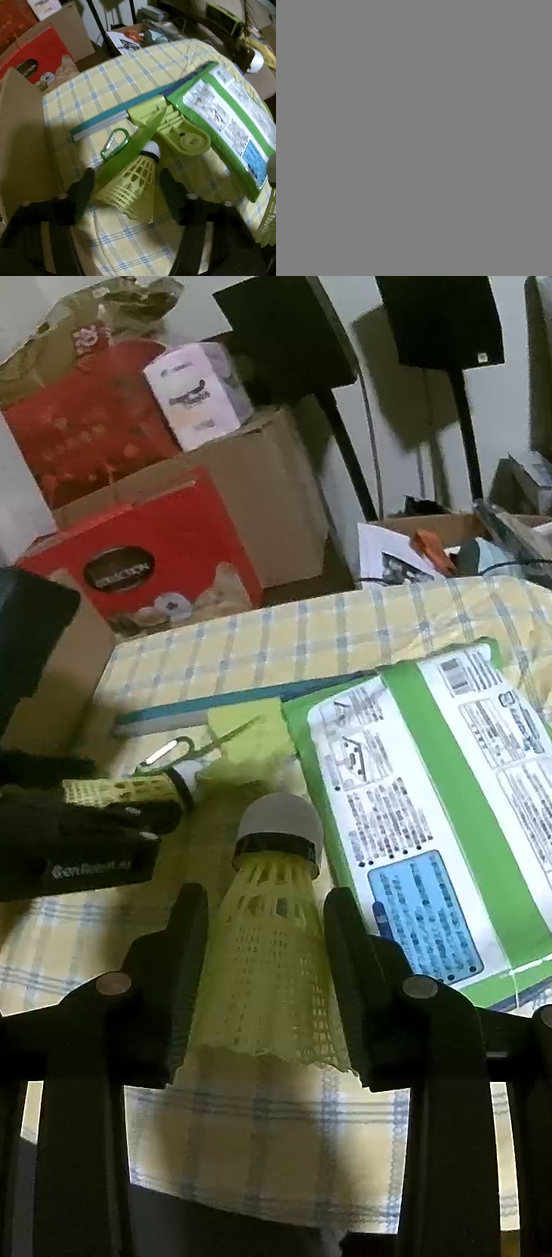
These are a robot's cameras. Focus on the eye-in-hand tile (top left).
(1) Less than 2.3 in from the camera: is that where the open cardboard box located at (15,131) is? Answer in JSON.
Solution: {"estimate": false}
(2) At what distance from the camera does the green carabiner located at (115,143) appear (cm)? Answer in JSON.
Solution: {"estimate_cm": 14.0}
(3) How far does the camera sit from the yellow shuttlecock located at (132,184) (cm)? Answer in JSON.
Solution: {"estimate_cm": 10.2}
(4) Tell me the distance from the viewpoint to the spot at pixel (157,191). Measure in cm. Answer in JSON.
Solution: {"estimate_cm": 12.2}
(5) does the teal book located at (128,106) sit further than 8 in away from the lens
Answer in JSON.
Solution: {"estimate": false}
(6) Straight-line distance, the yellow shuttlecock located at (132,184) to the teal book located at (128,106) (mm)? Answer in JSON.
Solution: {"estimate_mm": 89}
